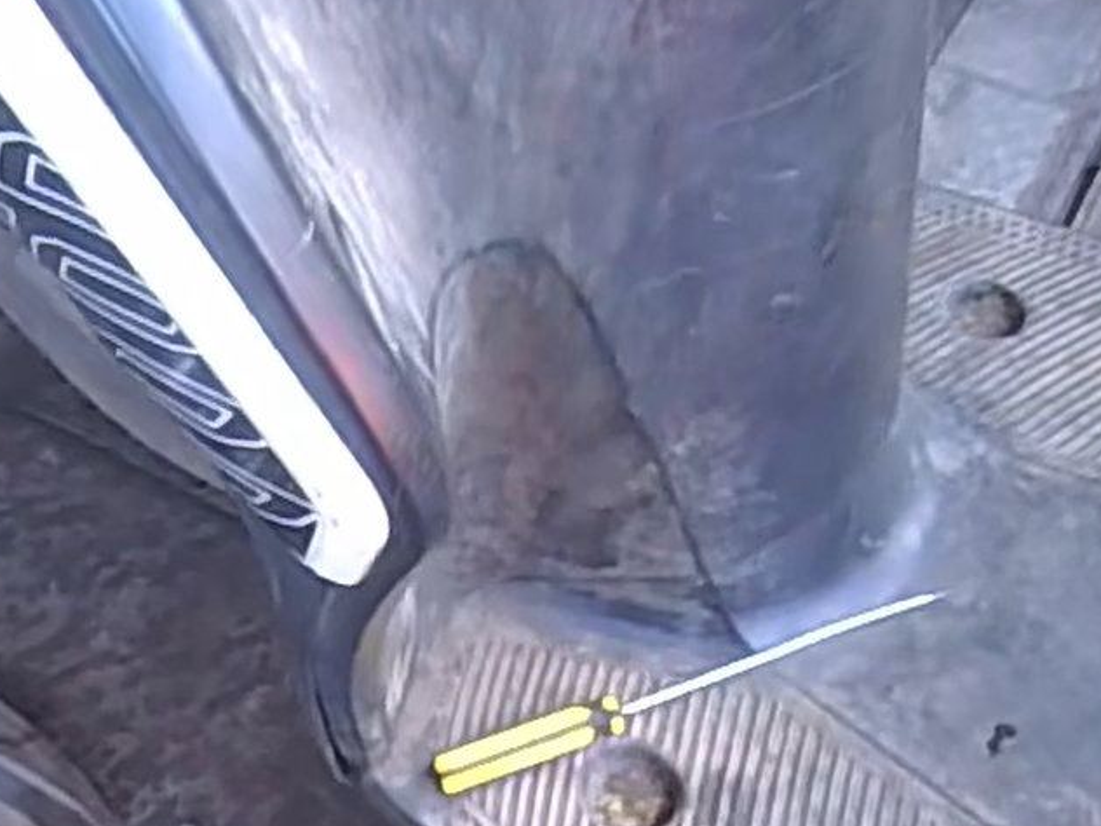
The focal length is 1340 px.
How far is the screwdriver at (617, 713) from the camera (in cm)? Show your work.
Edge pixels: (437, 776), (946, 596)
Actual span parallel to the image plane: about 18.5 cm
Span in the image = sqrt((946 - 437)^2 + (776 - 596)^2) = 540 px
Depth = focal length * actual span / span in the image = 1340 * 18.5 / 540 = 45.9 cm
